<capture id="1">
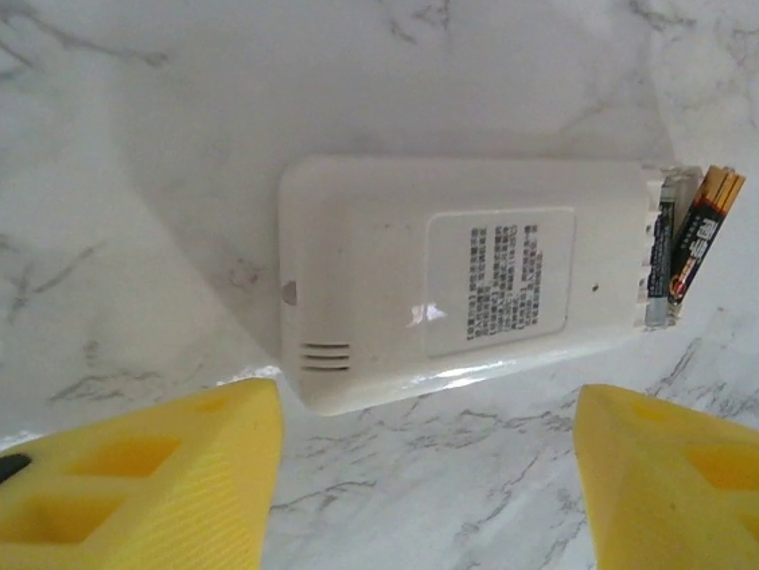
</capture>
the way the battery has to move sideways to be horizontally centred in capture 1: left.
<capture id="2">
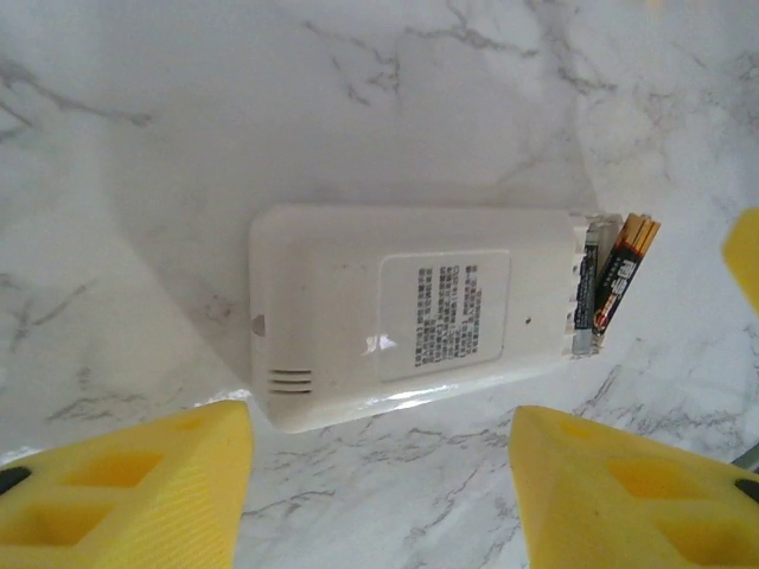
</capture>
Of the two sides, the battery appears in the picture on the right.
